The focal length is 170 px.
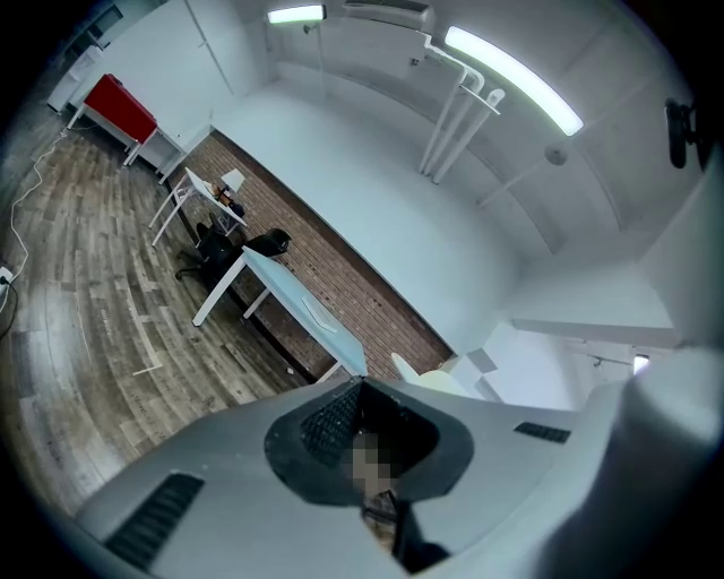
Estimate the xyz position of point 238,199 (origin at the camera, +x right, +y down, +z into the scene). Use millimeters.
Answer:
(-1807, -1330, 1983)

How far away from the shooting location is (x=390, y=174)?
1.947 meters

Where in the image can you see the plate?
[437,379]

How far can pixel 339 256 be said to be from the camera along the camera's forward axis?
1986 mm

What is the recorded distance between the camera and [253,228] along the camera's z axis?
1.962 metres

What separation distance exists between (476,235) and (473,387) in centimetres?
195.5

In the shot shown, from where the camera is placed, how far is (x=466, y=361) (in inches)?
69.85

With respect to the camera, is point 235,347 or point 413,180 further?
point 413,180

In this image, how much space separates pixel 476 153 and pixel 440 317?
2.058 m

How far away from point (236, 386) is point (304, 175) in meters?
2.375

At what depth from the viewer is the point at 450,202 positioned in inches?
77.63

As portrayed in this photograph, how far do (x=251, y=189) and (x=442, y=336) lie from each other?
323.6cm

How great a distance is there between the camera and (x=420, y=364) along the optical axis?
1946 mm

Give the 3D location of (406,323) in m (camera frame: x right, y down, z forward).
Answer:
(0.521, 0.393, 1.970)

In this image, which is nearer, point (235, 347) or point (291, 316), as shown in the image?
point (235, 347)

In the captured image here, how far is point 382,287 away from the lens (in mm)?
1985

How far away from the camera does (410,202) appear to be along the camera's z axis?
76.15 inches

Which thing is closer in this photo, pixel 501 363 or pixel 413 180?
pixel 501 363
